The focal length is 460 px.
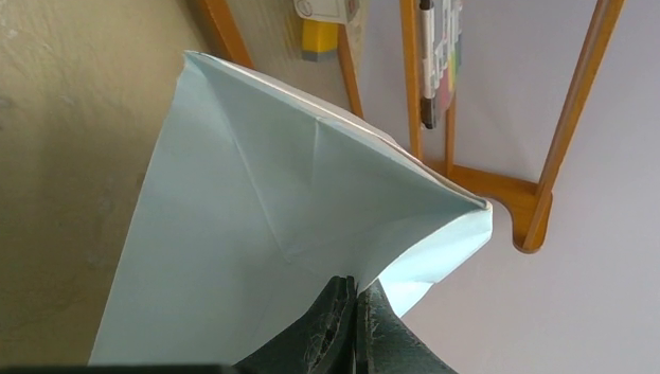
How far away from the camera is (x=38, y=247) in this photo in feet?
0.935

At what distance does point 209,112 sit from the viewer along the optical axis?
0.157m

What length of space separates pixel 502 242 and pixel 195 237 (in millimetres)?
593

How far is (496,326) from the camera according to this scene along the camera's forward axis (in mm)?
703

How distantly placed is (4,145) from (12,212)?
37 millimetres

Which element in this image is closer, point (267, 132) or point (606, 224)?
point (267, 132)

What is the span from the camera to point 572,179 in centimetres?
60.1

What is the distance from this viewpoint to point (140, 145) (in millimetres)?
339

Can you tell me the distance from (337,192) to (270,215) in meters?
0.028

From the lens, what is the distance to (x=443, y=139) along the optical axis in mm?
617

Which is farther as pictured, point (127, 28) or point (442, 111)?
point (442, 111)

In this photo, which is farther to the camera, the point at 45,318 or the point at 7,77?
the point at 45,318

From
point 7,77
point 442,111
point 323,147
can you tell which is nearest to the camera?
point 323,147

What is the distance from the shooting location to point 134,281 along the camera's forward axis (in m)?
0.164

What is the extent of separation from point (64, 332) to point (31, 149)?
122 mm

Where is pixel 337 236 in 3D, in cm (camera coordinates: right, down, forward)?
(0.3, 1.6, 14.5)

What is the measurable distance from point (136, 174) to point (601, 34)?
0.345m

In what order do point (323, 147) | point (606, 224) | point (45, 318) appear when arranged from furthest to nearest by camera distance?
1. point (606, 224)
2. point (45, 318)
3. point (323, 147)

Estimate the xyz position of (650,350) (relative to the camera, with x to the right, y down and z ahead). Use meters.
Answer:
(0.466, 0.237, 0.602)

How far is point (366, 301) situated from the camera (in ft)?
0.378

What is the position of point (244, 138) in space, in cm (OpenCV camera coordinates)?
(-2.7, -1.6, 15.3)

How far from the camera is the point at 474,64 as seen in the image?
620 millimetres

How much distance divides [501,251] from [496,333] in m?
0.144
